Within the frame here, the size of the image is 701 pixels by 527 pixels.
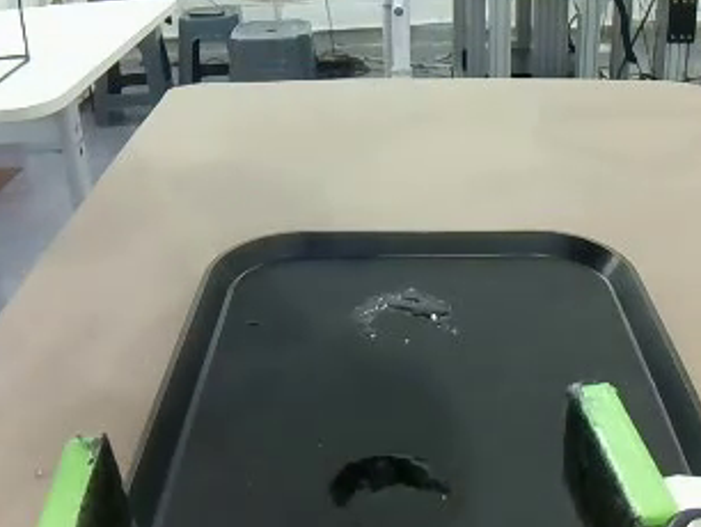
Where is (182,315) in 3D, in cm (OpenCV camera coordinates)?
(-10.1, 3.2, 49.6)

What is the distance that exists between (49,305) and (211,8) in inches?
124.74

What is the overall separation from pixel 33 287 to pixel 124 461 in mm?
189

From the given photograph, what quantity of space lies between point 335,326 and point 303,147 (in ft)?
0.91

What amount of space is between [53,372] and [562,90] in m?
0.60

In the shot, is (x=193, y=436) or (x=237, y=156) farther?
(x=237, y=156)

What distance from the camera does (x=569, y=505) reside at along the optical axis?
0.35m

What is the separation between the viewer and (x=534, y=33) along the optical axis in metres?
2.49

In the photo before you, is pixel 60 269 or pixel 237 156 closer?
pixel 60 269

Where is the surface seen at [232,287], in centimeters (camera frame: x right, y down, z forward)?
(-7.4, 1.6, 52.1)

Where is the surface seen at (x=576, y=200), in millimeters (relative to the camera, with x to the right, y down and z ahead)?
(171, -46, 613)

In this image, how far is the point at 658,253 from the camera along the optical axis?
540 mm

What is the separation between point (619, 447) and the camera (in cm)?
11.9

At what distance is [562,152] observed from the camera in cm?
69.4

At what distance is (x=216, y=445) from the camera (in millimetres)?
393

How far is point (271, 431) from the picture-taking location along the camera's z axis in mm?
402

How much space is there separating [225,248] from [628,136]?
389mm

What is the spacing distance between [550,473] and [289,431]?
0.415ft

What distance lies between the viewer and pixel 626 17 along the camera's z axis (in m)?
2.20

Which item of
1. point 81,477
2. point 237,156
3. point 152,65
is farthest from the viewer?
point 152,65

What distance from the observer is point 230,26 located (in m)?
3.20

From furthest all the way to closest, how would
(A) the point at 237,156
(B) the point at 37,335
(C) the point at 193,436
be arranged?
(A) the point at 237,156, (B) the point at 37,335, (C) the point at 193,436

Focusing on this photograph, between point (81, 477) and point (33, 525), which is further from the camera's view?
point (33, 525)
